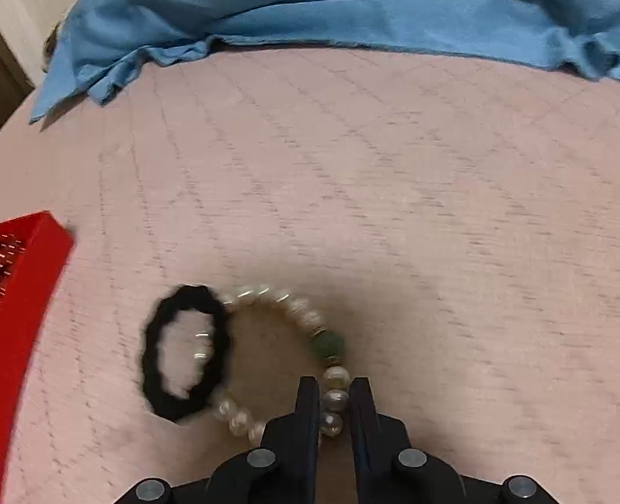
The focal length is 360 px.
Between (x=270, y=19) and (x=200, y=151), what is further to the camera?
(x=270, y=19)

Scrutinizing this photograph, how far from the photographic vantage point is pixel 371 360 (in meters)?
0.133

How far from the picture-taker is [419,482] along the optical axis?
63 millimetres

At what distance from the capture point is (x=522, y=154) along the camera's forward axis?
179 mm

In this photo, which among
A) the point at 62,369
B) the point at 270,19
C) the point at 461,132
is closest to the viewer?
the point at 62,369

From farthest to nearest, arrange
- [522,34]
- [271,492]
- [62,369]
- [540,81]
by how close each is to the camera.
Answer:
1. [522,34]
2. [540,81]
3. [62,369]
4. [271,492]

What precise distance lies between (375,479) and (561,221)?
155 mm

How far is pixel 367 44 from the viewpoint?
0.288 metres

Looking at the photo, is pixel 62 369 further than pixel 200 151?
No

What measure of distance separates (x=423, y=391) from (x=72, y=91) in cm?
56.9

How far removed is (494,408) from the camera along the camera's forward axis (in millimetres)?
111

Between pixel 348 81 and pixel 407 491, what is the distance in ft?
0.878

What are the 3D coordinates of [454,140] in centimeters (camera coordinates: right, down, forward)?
(8.4, -6.9, 19.5)

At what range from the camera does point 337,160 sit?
7.93 inches

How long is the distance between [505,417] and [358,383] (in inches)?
2.36

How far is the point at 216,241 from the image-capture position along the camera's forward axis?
185mm

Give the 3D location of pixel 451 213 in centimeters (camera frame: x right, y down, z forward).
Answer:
(6.8, -2.0, 16.5)

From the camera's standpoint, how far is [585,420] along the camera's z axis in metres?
0.097

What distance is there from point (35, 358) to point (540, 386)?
0.270m

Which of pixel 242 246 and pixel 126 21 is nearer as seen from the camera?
pixel 242 246

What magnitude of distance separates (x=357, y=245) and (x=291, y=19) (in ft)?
0.979

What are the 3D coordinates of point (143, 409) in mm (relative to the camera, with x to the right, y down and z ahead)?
(-77, 69, 138)

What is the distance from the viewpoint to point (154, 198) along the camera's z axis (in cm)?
22.1
